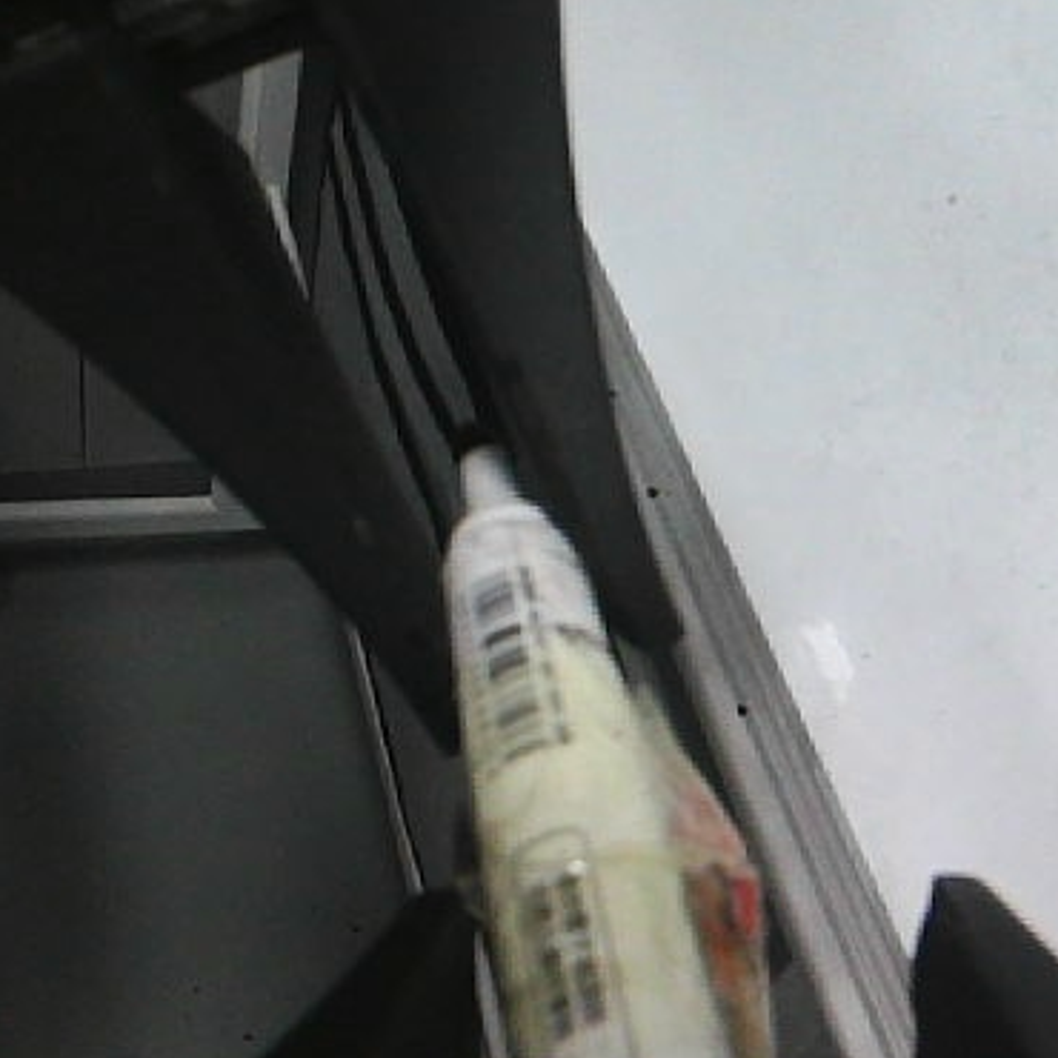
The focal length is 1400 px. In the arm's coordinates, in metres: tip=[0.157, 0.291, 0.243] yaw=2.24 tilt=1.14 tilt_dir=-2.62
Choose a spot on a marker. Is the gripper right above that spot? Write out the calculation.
Marker: pixel (573, 896)
Where the gripper would land: (720, 985)
Offset right in the picture ~ -0.017 m
Offset up in the picture ~ -0.007 m (measured parallel to the ground, though from here the point appears above the landing spot)
Picture right, in the arm's axes = (cos(yaw), sin(yaw)) = (cos(2.24), sin(2.24)) = (-0.620, 0.784)
Picture up, in the arm's axes = (-sin(yaw), cos(yaw)) = (-0.784, -0.620)
Move = offset right * picture right + offset up * picture up = -0.017 * (-0.620, 0.784) + (-0.007) * (-0.784, -0.620) = (0.016, -0.009) m
Target = tip + move = (0.157, 0.291) + (0.016, -0.009) = (0.173, 0.282) m
Length of the move = sqrt(0.016**2 + (-0.009)**2) = 0.018 m
Lined up (within 0.02 m)? 0.018 < 0.02, so yes
